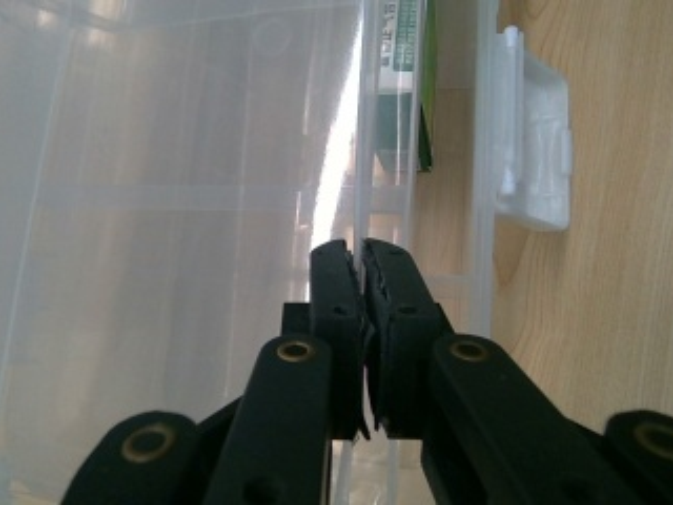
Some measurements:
Find out if the surface at column 356, row 344 is farther than 19 cm from the camera
Reply YES or NO.
NO

Find out if the surface at column 263, row 171 is farther than 10 cm from the camera
Reply YES or NO.
YES

Find out if the surface at column 663, row 219 is farther than 56 cm from the camera
Reply YES or NO.
NO

Find out if the surface at column 114, row 97 is farther than 20 cm from the camera
Reply YES or NO.
YES

Find out if the surface at column 312, row 331 is farther than 16 cm from the camera
Reply YES or NO.
NO

Find out if the surface at column 181, row 261 is farther than 10 cm from the camera
Reply YES or NO.
YES

